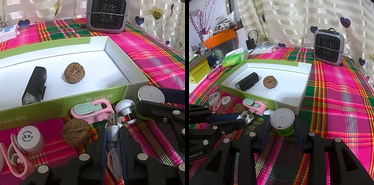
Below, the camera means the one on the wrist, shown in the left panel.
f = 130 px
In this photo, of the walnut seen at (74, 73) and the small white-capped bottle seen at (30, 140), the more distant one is the walnut.
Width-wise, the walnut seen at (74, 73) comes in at 1.3 inches.
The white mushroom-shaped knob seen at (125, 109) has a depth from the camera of 6.3 inches.
